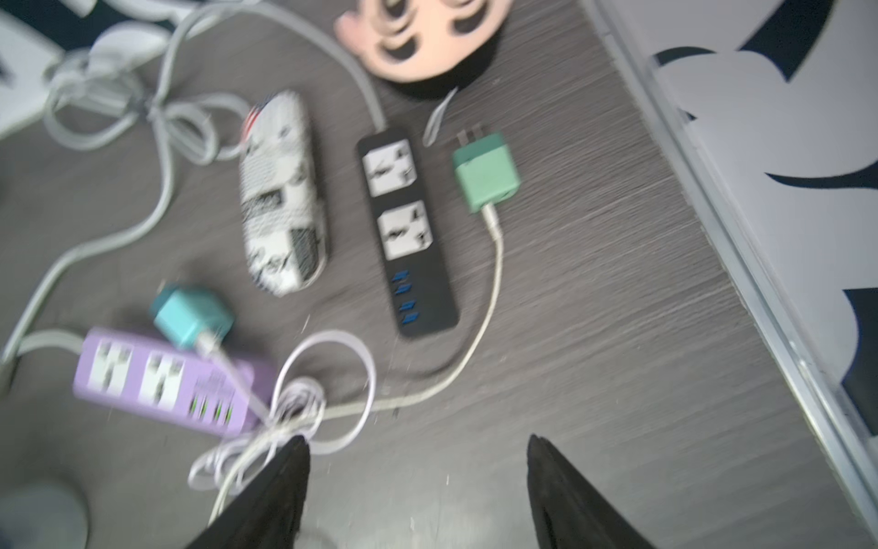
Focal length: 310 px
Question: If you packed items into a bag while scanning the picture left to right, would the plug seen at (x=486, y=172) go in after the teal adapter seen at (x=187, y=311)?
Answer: yes

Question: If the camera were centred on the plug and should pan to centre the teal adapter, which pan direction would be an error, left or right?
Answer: right

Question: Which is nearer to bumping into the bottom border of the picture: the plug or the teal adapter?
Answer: the teal adapter

